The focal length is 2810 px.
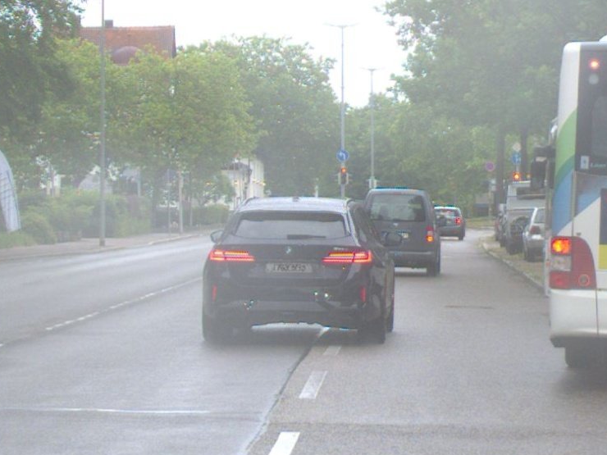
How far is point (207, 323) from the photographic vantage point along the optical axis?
28.2m

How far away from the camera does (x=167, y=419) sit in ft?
61.5

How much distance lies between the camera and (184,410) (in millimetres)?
19677

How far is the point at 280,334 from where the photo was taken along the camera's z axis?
1103 inches

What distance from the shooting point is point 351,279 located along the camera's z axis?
28115mm

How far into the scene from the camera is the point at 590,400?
21060 mm
